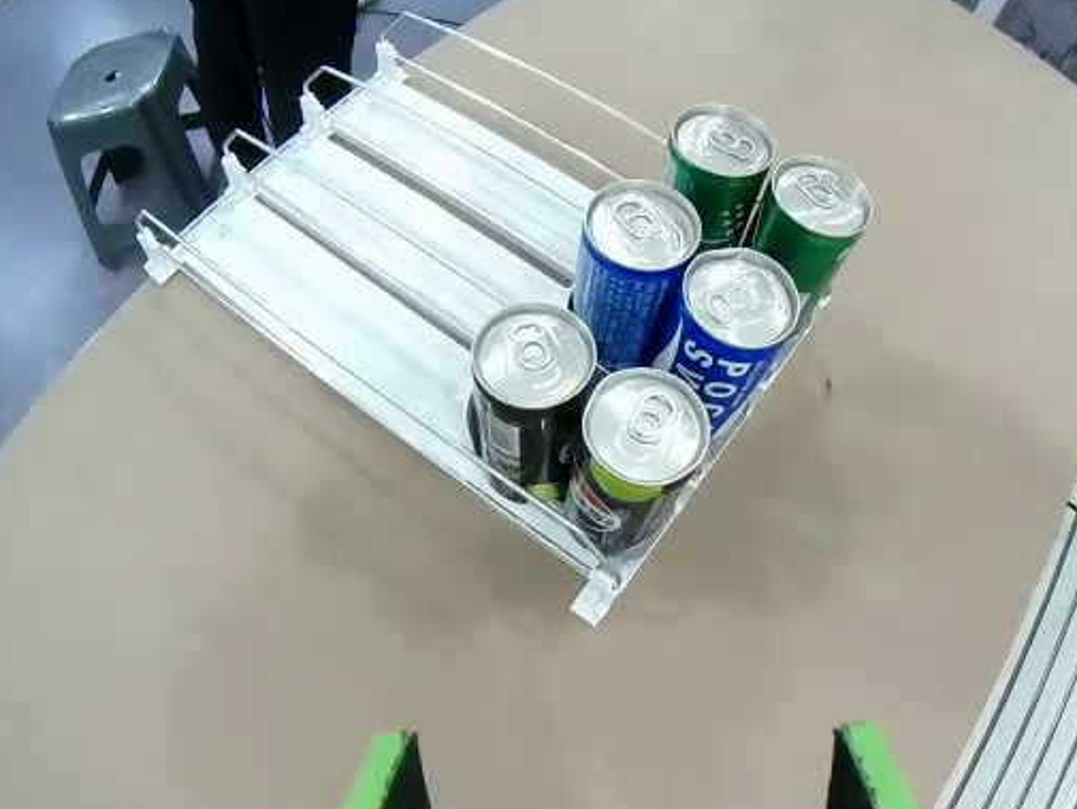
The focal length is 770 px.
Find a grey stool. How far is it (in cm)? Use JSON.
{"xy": [118, 101], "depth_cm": 104.7}
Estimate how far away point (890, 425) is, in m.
0.472
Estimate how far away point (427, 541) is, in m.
0.405
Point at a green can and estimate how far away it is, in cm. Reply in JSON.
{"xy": [719, 144], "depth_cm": 34.5}
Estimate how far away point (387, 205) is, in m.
0.465
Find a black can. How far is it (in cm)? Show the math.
Pixel: (534, 353)
Endpoints: (475, 388), (581, 410)
Apparent size = sqrt((581 - 475)^2 + (410 - 388)^2) = 108 px
Actual size ≈ 4.5 cm
Depth = focal length * actual size / apparent size = 770 * 4.5 / 108 = 32.1 cm
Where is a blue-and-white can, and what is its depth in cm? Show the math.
Pixel: (738, 299)
Endpoints: (678, 303), (768, 363)
Apparent size = sqrt((768 - 678)^2 + (363 - 303)^2) = 108 px
Actual size ≈ 4.6 cm
Depth = focal length * actual size / apparent size = 770 * 4.6 / 108 = 32.8 cm
